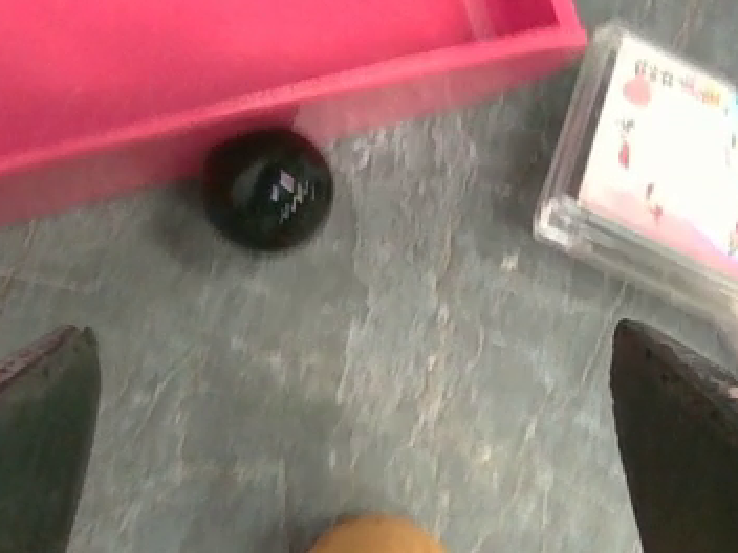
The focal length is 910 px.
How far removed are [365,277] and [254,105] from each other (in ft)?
0.206

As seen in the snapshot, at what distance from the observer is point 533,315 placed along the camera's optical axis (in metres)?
0.247

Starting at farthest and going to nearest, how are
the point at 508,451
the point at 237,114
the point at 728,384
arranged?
1. the point at 508,451
2. the point at 237,114
3. the point at 728,384

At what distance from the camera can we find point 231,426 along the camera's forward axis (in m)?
0.220

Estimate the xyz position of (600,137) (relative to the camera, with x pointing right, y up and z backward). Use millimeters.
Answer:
(59, 35, -229)

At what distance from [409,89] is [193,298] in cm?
7.3

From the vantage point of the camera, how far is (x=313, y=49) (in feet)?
0.778

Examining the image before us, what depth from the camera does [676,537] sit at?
4.65 inches

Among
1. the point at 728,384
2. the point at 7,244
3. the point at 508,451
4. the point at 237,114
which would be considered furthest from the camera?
the point at 508,451

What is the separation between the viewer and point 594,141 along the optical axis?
0.228 metres

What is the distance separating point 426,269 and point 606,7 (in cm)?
10.4

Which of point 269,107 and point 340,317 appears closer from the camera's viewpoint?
point 269,107

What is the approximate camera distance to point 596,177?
0.741 ft

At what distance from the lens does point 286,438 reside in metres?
0.222

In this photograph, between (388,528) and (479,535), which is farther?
(479,535)

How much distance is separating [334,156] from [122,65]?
0.192ft

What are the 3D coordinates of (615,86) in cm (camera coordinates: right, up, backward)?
(6.4, 4.9, -23.3)

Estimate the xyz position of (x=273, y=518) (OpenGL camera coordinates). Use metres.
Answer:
(-0.023, -0.057, -0.219)

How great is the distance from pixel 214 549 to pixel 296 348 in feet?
0.167

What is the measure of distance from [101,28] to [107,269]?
6.1 cm

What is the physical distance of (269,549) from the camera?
0.217 meters

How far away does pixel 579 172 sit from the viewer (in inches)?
8.90

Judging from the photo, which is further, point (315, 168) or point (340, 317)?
point (340, 317)
